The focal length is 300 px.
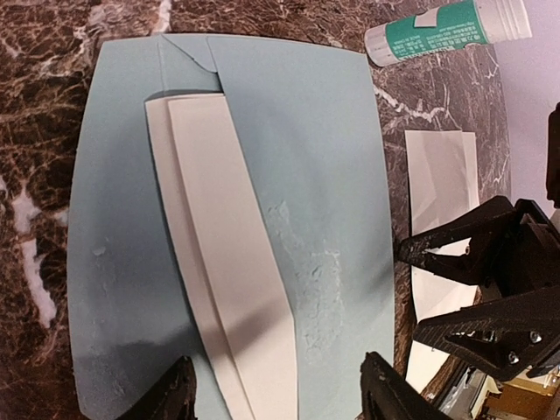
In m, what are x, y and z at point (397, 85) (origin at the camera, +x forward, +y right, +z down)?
(0.164, 0.077, -0.078)

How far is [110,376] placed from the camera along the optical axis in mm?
77

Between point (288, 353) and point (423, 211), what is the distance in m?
0.136

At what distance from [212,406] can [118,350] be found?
0.150 feet

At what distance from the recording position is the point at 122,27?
2.85 inches

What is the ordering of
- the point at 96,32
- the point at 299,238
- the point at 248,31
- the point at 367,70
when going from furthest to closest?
the point at 367,70, the point at 299,238, the point at 248,31, the point at 96,32

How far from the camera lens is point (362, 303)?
5.96 inches

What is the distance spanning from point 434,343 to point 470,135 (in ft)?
0.794

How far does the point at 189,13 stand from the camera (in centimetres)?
8.5

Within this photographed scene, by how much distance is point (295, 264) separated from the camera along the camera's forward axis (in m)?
0.120

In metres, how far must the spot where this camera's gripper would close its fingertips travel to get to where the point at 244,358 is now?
0.017

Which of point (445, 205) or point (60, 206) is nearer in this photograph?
point (60, 206)

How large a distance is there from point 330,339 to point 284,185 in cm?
8.1

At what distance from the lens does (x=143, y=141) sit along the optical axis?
0.081 m

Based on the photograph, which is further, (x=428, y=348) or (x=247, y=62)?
(x=428, y=348)

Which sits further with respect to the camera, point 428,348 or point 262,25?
point 428,348

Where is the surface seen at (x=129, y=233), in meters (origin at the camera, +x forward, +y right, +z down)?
(0.081, -0.042, 0.007)

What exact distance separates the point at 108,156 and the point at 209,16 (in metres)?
0.060

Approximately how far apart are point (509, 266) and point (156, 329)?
19.5cm

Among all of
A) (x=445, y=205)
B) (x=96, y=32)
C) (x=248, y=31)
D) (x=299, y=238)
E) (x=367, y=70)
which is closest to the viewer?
(x=96, y=32)

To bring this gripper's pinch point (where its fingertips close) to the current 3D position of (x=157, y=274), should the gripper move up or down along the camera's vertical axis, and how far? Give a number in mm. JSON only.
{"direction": "up", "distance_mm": 34}

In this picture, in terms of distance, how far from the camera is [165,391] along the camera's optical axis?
2.58 inches

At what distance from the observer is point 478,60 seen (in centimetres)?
30.4

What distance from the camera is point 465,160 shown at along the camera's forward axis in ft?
0.812

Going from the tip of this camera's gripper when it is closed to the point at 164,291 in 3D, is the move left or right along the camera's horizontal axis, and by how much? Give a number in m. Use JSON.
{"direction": "left", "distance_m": 0.037}

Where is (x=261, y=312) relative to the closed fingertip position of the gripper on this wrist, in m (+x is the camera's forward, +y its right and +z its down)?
(0.015, -0.007, -0.016)

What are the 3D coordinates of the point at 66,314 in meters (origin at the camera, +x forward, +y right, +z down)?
(0.070, -0.060, 0.030)
